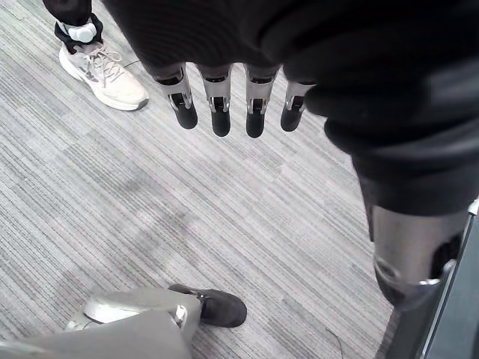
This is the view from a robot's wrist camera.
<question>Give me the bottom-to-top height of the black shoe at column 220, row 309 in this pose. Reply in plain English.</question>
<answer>It stands 4 centimeters high.</answer>
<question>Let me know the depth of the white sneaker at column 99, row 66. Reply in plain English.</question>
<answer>Roughly 62 centimeters.</answer>
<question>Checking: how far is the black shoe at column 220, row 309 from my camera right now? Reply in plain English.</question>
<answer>49 centimeters from the camera.</answer>
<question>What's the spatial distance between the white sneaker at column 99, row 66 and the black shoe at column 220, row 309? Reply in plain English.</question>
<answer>Looks like 70 centimeters.</answer>
